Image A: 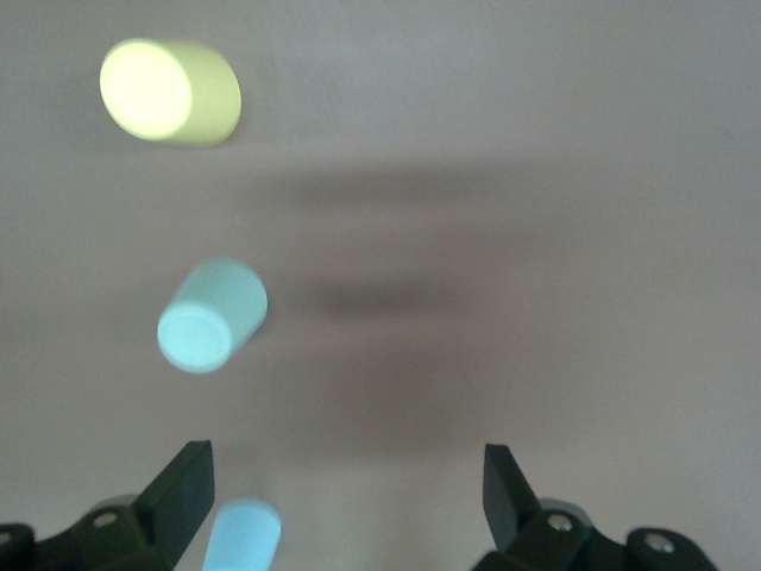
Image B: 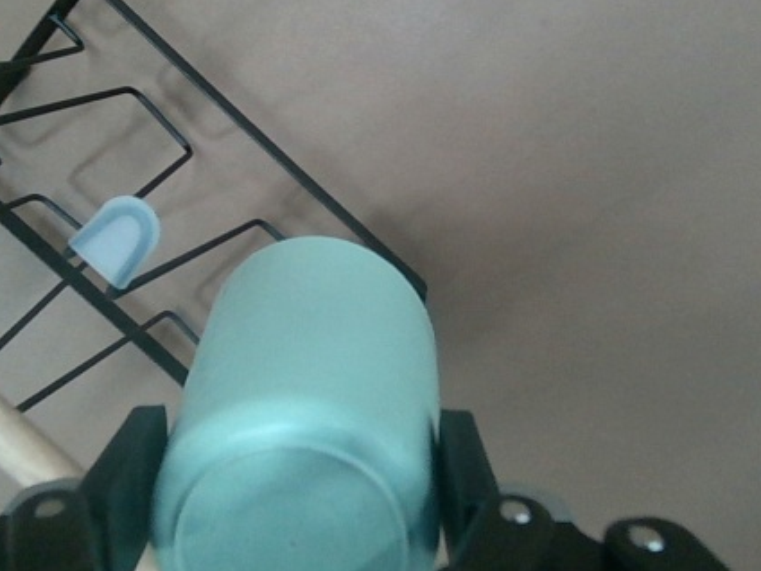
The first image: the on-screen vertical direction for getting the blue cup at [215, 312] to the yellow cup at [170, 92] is up
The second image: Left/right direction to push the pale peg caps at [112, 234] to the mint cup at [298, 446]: right.
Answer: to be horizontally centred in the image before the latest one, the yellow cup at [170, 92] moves right.
